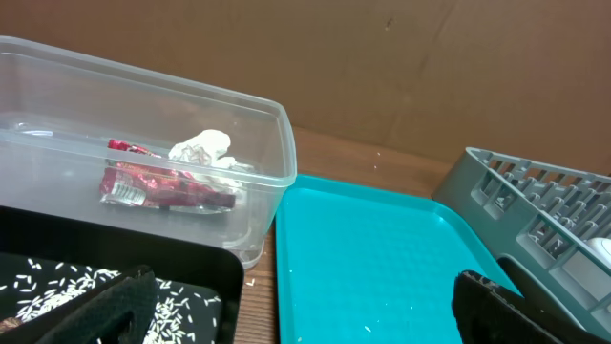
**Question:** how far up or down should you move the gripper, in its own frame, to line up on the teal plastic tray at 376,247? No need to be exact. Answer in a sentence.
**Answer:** You'd move 0.18 metres down.

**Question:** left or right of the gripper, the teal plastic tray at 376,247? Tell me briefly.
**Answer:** From what I can see, right.

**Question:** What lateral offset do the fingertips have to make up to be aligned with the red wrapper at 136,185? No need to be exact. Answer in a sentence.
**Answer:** It comes to 0.13 metres left.

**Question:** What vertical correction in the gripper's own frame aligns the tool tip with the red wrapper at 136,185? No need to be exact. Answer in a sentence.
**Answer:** You'd move 0.04 metres down.

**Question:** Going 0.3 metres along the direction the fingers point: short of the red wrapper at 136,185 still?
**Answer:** no

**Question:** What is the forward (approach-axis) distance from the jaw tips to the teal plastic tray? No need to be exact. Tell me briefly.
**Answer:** The teal plastic tray: 0.23 metres.

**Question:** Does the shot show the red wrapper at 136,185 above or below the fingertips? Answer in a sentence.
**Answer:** In the shot, the red wrapper at 136,185 is above the fingertips.

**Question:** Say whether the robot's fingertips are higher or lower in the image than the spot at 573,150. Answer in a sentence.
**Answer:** The robot's fingertips are lower in the image.

